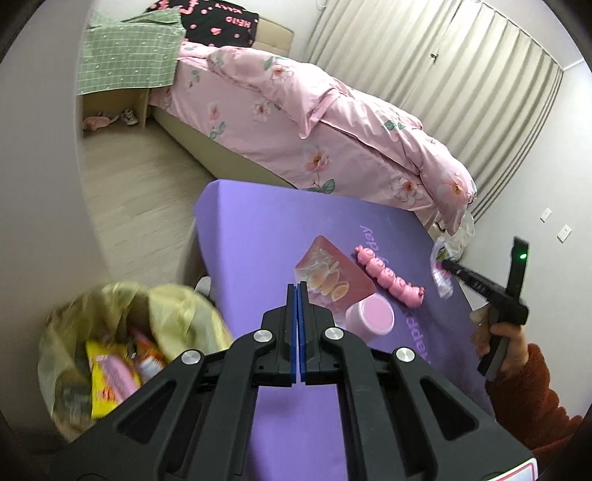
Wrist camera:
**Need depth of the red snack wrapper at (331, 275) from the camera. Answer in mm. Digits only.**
147

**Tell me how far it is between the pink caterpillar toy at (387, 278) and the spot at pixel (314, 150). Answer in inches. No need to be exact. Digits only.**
21

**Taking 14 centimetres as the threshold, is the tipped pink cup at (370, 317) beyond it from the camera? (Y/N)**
Y

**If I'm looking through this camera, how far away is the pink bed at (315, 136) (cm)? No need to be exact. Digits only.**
71

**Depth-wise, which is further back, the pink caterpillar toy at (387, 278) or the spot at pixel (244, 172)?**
spot at pixel (244, 172)

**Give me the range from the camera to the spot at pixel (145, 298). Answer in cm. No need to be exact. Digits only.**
20

